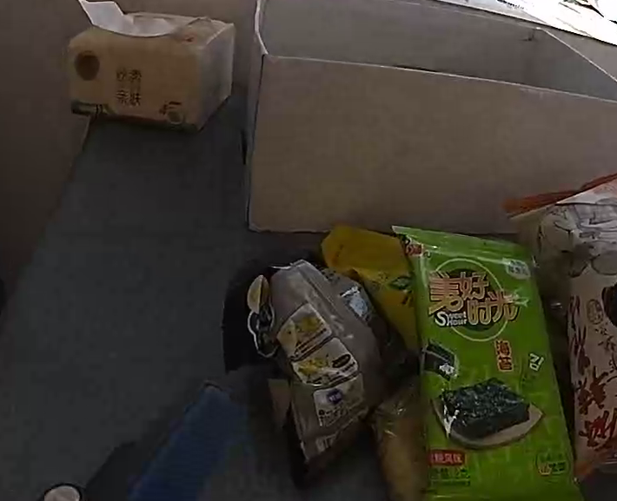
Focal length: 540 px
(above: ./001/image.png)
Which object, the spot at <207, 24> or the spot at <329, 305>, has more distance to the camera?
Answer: spot at <207, 24>
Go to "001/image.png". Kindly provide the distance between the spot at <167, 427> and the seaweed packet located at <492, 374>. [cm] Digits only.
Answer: 16.6
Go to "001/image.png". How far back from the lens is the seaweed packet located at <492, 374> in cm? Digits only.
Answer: 22.2
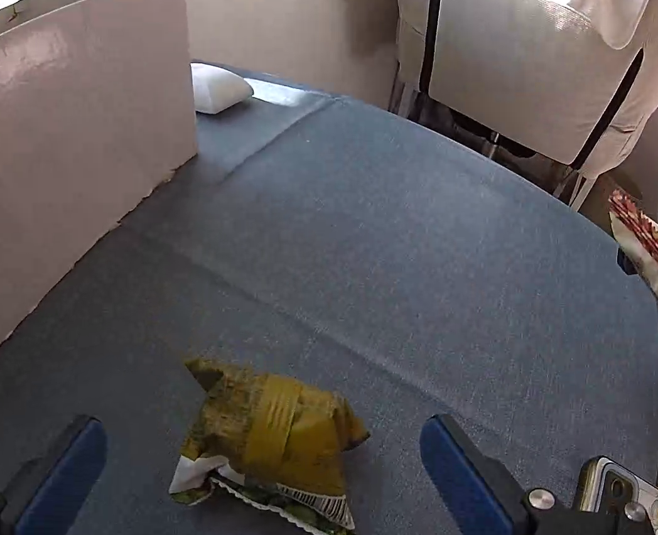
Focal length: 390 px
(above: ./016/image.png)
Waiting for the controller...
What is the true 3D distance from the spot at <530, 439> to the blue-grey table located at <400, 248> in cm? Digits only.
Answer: 11.5
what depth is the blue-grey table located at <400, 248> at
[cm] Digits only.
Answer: 20.1
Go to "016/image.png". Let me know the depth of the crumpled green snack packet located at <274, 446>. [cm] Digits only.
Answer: 9.5
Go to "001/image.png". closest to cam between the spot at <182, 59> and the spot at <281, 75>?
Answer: spot at <281, 75>
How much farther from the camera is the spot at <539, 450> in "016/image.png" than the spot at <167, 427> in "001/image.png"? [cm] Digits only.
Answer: 4.0
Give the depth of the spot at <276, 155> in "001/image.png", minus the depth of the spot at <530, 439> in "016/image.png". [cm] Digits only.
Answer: 18.1
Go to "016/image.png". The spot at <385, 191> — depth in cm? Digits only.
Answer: 23.2
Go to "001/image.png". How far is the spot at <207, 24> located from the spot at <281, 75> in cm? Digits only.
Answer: 20.6
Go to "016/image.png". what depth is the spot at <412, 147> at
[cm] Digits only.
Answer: 27.3
